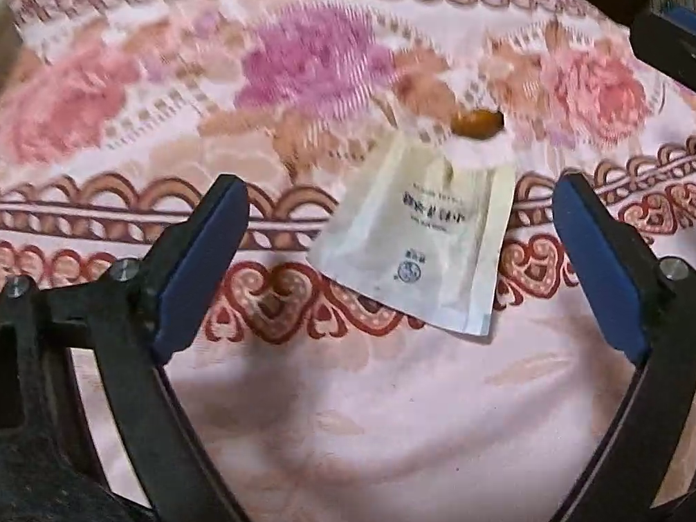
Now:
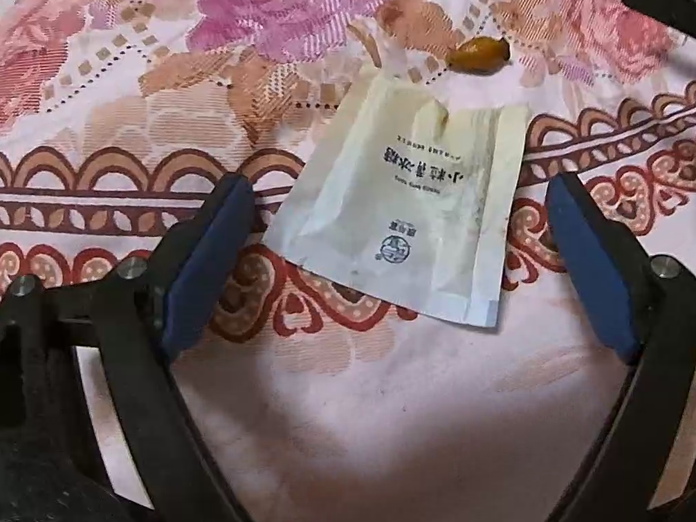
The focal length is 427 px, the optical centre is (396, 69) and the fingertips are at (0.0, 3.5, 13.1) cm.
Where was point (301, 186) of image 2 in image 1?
[336, 219]
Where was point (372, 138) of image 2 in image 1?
[393, 184]
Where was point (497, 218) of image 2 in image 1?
[490, 252]
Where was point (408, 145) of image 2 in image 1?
[421, 192]
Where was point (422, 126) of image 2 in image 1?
[433, 177]
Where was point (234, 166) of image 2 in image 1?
[277, 196]
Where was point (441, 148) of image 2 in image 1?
[449, 194]
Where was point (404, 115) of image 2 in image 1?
[418, 168]
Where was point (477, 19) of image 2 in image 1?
[476, 93]
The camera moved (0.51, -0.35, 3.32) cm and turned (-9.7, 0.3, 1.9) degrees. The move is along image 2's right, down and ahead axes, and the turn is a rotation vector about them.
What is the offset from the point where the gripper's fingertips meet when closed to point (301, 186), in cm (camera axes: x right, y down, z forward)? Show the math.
In image 1: (336, 219)
Lens distortion: too large to triangulate
Depth ≈ 10.8 cm
Right of the camera ≈ -2.5 cm
Down from the camera ≈ 3.1 cm
Offset = (right, down, depth) - fingertips = (-2.5, 3.1, 10.8) - (0.0, 3.5, 13.1) = (-2.5, -0.4, -2.3) cm
Would closing now pinch that exact spot? maybe
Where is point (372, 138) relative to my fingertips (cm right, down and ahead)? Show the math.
In image 1: (393, 184)
Lens distortion: too large to triangulate
Depth ≈ 11.9 cm
Right of the camera = (x - centre x) × depth / focal length = (372 - 396) × 11.9 / 427 = -0.7 cm
Down from the camera = (y - centre y) × depth / focal length = (138 - 69) × 11.9 / 427 = 1.9 cm
Offset = (right, down, depth) - fingertips = (-0.7, 1.9, 11.9) - (0.0, 3.5, 13.1) = (-0.7, -1.6, -1.2) cm
Would closing now pinch that exact spot? maybe
